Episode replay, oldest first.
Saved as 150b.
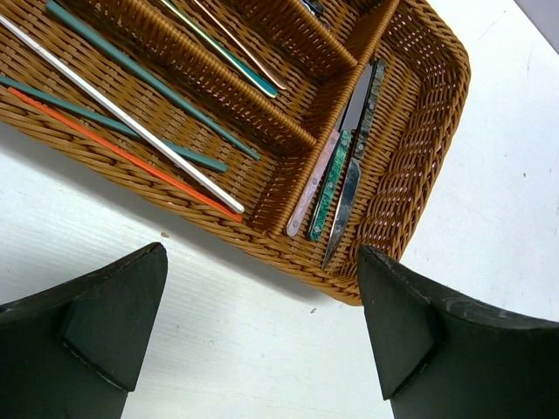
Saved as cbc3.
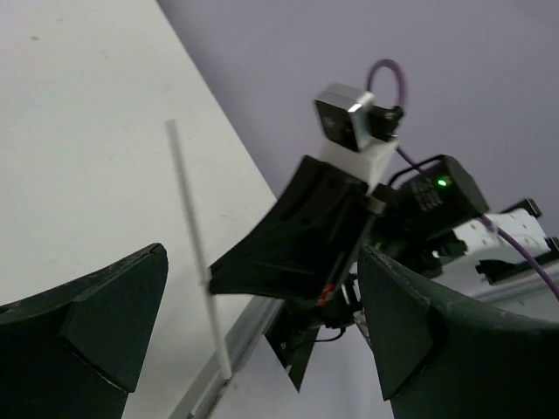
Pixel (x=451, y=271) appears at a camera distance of 20.7 inches.
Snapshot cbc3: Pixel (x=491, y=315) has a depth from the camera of 2.8 inches.
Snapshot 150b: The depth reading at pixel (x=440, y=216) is 17.1 inches.
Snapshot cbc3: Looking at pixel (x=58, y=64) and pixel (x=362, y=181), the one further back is pixel (x=58, y=64).
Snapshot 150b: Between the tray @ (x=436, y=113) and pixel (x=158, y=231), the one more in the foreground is pixel (x=158, y=231).
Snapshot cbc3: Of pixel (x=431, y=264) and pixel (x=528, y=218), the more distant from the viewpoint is pixel (x=528, y=218).
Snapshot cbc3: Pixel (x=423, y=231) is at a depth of 11.6 inches.
